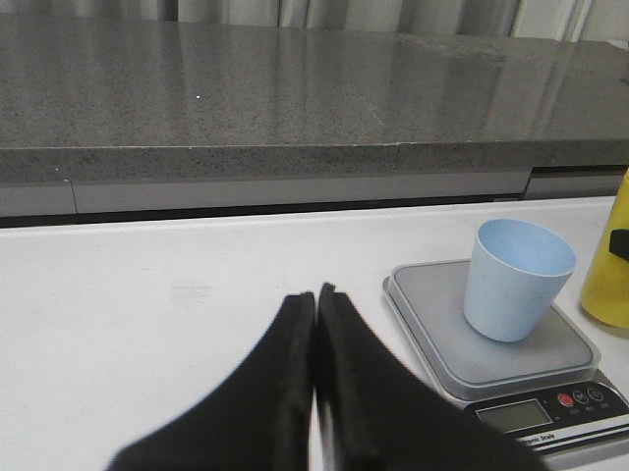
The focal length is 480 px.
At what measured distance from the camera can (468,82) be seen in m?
0.826

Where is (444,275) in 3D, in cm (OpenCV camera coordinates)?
(12.7, 6.1, 47.5)

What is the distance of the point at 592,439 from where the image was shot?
0.351 meters

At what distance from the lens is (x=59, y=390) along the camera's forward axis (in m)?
0.372

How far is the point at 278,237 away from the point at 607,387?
0.348 meters

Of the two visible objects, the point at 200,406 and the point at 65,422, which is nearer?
the point at 200,406

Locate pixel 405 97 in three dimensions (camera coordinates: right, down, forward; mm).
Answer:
(137, -177, 735)

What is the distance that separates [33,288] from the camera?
18.10 inches

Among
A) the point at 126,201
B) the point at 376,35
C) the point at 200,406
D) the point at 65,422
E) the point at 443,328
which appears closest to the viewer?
the point at 200,406

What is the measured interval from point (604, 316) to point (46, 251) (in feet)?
1.850

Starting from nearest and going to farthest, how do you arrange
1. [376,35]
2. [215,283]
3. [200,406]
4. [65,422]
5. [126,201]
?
[200,406]
[65,422]
[215,283]
[126,201]
[376,35]

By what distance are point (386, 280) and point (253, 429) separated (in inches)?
16.91

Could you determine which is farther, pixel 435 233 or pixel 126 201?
pixel 435 233

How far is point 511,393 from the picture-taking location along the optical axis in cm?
38.0

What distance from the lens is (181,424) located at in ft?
0.215

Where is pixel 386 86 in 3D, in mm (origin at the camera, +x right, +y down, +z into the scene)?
(114, -203, 770)

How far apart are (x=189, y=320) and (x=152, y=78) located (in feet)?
1.357

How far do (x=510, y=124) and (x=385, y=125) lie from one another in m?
0.182

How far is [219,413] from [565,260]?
1.202 feet

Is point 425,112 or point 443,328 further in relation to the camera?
point 425,112

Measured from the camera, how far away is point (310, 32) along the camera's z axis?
3.448 ft

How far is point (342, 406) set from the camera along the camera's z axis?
74 mm

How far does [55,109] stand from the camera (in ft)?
1.893
